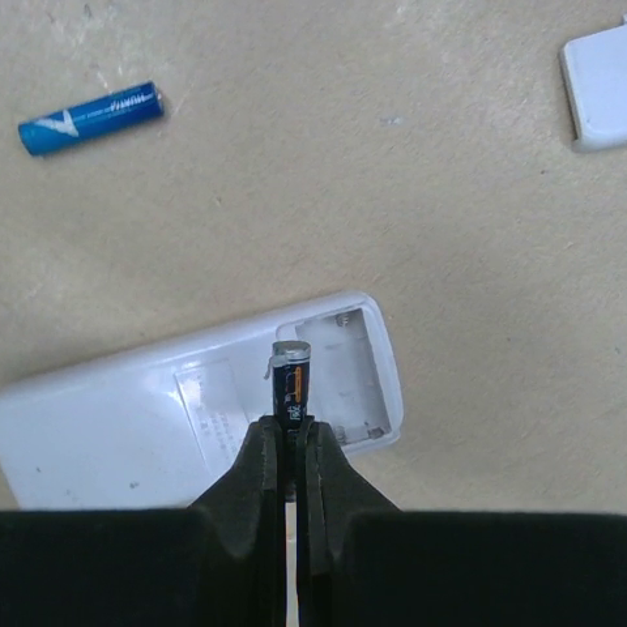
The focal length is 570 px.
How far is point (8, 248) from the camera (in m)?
0.183
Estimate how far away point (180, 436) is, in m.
0.184
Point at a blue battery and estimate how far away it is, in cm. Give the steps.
Position in the image: (90, 118)
Edge pixels: (23, 143), (161, 97)
Apparent span = √((161 − 23)² + (143 − 97)²) = 145 px
Actual span ≈ 4.3 cm
Depth = focal length × actual span ÷ apparent span = 570 × 4.3 ÷ 145 = 16.9 cm
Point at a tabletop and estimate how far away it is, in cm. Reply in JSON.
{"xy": [547, 340], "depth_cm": 20.3}
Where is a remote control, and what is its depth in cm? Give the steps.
Position in the image: (156, 431)
Edge pixels: (3, 470), (394, 361)
Apparent span = √((394 − 3)² + (470 − 361)²) = 406 px
Actual span ≈ 13.2 cm
Depth = focal length × actual span ÷ apparent span = 570 × 13.2 ÷ 406 = 18.5 cm
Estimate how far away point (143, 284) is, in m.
0.188
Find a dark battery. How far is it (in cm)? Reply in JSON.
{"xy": [294, 383], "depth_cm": 14.3}
